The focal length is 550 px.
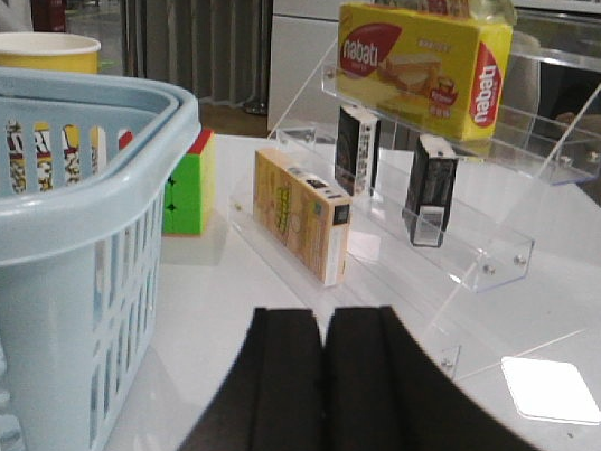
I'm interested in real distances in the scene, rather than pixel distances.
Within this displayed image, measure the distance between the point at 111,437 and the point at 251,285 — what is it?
7.47 inches

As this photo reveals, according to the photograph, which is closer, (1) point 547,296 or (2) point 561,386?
(2) point 561,386

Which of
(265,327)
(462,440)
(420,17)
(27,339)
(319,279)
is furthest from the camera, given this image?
(319,279)

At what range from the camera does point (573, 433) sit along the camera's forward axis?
0.370 metres

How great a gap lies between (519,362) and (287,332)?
38.0 cm

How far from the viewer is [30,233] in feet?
0.639

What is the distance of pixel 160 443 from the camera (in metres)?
0.344

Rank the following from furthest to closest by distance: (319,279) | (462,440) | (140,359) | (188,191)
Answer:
(188,191) → (319,279) → (140,359) → (462,440)

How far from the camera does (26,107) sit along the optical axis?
1.249 feet

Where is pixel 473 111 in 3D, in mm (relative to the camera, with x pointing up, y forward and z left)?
(93, 443, -141)

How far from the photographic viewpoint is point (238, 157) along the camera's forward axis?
0.816m

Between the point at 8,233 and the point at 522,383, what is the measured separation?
36.1 centimetres

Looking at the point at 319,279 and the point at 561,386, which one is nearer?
the point at 561,386

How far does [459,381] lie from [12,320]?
0.306 metres

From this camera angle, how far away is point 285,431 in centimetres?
8.0

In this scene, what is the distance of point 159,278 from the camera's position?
51.3cm

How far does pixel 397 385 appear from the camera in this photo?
0.289 feet

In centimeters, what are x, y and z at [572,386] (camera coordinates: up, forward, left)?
(-11.9, 41.2, -20.1)

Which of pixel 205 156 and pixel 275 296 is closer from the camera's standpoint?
pixel 275 296

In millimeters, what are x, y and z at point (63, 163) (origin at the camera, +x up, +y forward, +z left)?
(44, 396, 168)

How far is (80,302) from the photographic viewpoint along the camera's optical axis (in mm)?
241

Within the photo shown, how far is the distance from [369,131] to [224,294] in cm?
19.4

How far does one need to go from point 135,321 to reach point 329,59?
0.359 metres
